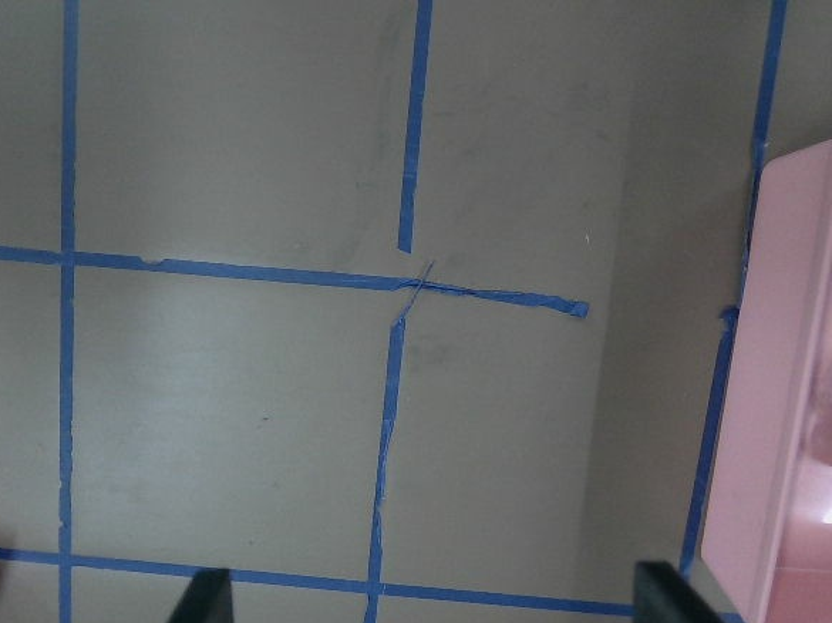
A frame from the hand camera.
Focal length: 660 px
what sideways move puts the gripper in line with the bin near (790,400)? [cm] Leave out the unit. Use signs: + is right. 22.7
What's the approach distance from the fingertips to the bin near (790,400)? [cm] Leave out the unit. 23.0
